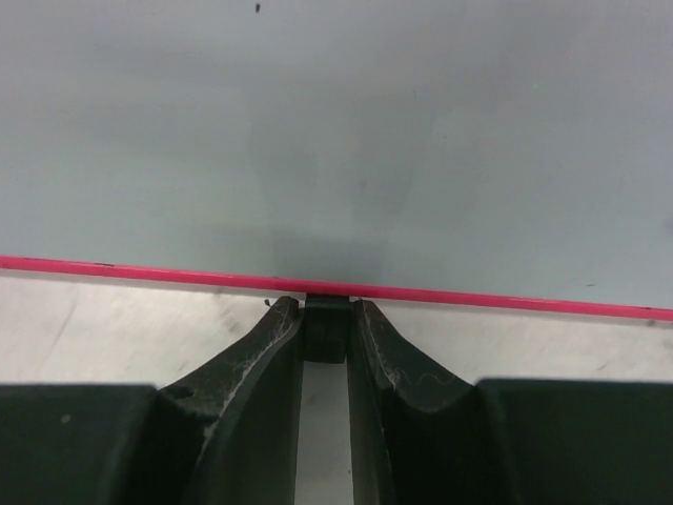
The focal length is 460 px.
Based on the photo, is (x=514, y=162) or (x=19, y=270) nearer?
(x=514, y=162)

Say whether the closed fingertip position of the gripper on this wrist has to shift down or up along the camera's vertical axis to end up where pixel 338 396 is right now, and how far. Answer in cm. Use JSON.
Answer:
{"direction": "down", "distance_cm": 2.9}

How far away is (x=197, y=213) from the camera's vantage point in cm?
13.3

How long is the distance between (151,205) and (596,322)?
0.155 m

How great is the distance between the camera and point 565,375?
6.30 inches

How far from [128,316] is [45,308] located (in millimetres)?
27

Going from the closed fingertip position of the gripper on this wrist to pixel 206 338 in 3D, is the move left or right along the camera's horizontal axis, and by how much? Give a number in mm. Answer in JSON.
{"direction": "left", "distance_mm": 39}

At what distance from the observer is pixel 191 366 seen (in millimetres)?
148

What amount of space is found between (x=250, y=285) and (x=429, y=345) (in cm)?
6.4

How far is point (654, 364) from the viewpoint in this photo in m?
0.163

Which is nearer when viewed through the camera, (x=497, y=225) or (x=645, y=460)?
(x=645, y=460)

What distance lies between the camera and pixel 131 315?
149 mm

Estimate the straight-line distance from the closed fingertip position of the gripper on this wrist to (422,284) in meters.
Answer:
0.033

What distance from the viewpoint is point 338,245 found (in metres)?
0.139

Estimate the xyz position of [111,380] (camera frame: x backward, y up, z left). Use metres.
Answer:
(-0.145, -0.041, 0.072)

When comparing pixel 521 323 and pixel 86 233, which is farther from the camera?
pixel 521 323

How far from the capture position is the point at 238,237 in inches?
5.45

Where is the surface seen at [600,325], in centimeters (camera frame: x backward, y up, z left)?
(-16.3, -2.6, -9.5)

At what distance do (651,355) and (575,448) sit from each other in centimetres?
16.8

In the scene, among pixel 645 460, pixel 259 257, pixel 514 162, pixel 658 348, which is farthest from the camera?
pixel 658 348

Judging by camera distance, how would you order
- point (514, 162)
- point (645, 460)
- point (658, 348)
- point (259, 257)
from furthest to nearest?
point (658, 348) → point (259, 257) → point (514, 162) → point (645, 460)

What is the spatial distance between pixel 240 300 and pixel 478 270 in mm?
79

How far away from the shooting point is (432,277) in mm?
149

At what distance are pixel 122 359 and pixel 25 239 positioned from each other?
0.048 m

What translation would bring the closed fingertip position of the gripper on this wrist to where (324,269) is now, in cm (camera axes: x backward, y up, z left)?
(0.4, 1.2, 0.0)

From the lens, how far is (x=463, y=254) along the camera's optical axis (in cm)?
14.3

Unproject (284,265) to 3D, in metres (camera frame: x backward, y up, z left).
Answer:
(-0.145, -0.004, 0.017)
